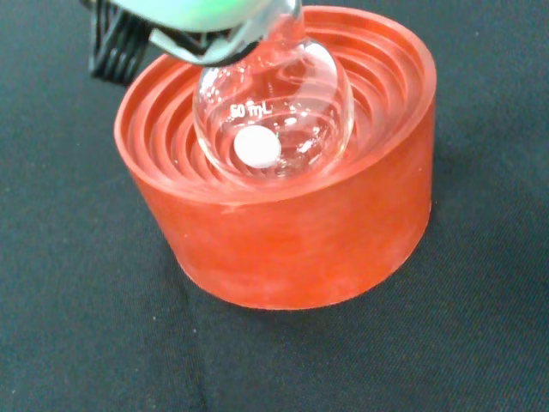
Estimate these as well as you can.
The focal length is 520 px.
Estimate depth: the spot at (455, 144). 197 millimetres
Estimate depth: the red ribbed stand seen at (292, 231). 132 millimetres
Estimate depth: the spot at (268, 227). 130 millimetres
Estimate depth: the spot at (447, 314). 149 millimetres
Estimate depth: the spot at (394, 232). 149 millimetres
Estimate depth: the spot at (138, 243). 190 millimetres
